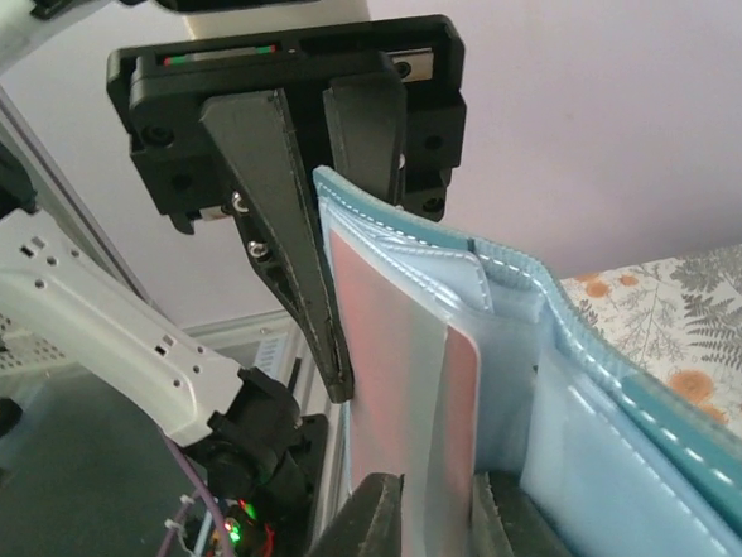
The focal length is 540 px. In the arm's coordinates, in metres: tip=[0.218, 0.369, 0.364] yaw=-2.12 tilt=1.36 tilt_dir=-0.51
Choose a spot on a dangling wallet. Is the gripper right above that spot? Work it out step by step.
Dangling wallet: at (499, 390)
Where the gripper would land: (443, 500)
Error right in the image ~ 0.013 m
Error up in the image ~ 0.001 m
Image right, in the arm's axes = (cos(yaw), sin(yaw)) = (cos(-2.12), sin(-2.12)) = (-0.522, -0.853)
Image up, in the arm's axes = (-sin(yaw), cos(yaw)) = (0.853, -0.522)
Move = error right * image right + error up * image up = 0.013 * (-0.522, -0.853) + 0.001 * (0.853, -0.522) = (-0.006, -0.012) m
Target = tip + move = (0.218, 0.369) + (-0.006, -0.012) = (0.212, 0.357) m
Length of the move = sqrt((-0.006)**2 + (-0.012)**2) = 0.013 m
Lined up (within 0.02 m)? 0.013 < 0.02, so yes
